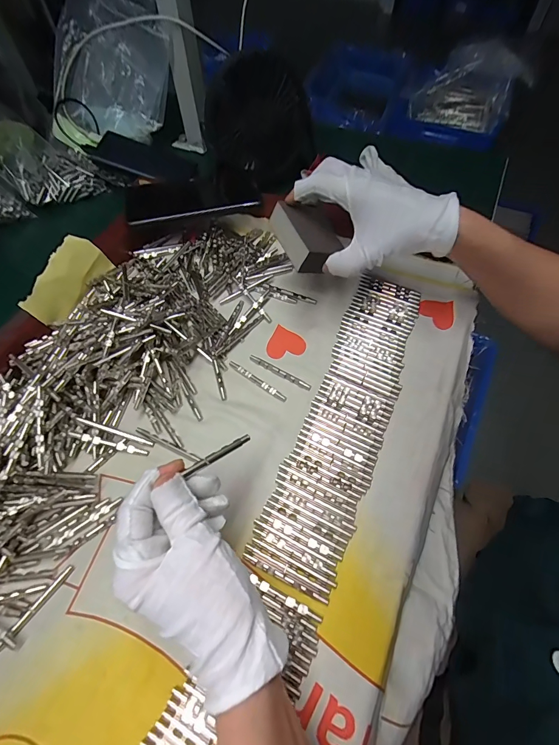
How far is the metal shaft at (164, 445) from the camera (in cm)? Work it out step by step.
Edges: (135, 430), (198, 461)
Physical size ≈ 6.2 cm
Size in the image = √((198 - 135)² + (461 - 430)²) = 70 px
Focal length ≈ 350 px
Distance from the camera = focal length × physical size / size in the image = 350 × 6.2 / 70 = 31.0 cm
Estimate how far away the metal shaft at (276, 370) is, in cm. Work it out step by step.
Edges: (249, 356), (310, 389)
Physical size ≈ 6.8 cm
Size in the image = √((310 - 249)² + (389 - 356)²) = 69 px
Distance from the camera = focal length × physical size / size in the image = 350 × 6.8 / 69 = 34.5 cm
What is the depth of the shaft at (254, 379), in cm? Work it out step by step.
Edges: (229, 362), (285, 400)
Physical size ≈ 6.6 cm
Size in the image = √((285 - 229)² + (400 - 362)²) = 68 px
Distance from the camera = focal length × physical size / size in the image = 350 × 6.6 / 68 = 34.0 cm
